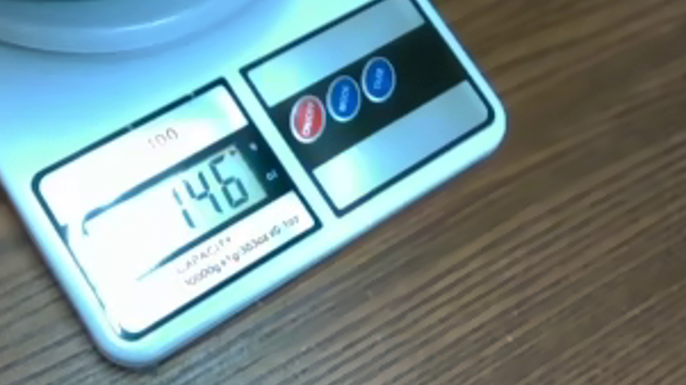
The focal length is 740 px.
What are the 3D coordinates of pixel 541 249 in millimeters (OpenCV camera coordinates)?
(64, 19, 256)

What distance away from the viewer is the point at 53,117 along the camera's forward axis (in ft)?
0.69

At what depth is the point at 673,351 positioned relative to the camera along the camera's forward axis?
252 mm

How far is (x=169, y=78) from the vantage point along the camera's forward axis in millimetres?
224

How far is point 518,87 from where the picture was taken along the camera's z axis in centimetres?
28.2

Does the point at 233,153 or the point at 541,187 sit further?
the point at 541,187

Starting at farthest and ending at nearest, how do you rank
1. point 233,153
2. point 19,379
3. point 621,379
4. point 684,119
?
point 684,119 → point 621,379 → point 233,153 → point 19,379

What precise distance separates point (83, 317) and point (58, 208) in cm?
3.2

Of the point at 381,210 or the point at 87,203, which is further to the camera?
the point at 381,210

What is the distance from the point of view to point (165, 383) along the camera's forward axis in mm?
208

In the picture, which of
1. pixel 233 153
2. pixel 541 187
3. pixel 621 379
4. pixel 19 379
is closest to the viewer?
pixel 19 379

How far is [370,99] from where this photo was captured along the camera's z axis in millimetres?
243

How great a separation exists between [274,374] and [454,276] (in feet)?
0.22

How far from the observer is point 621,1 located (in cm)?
31.2

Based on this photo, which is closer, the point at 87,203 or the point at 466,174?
the point at 87,203

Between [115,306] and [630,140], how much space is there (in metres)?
0.19

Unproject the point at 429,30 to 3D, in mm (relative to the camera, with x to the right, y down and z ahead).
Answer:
(28, -54, 258)

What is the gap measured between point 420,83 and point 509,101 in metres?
0.04

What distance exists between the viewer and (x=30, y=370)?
199 millimetres

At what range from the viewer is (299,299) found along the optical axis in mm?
228

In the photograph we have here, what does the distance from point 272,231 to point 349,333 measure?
4.0 cm

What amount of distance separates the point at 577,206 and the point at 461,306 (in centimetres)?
5.8

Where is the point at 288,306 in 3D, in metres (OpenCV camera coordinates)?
(-0.017, 0.035, 0.226)
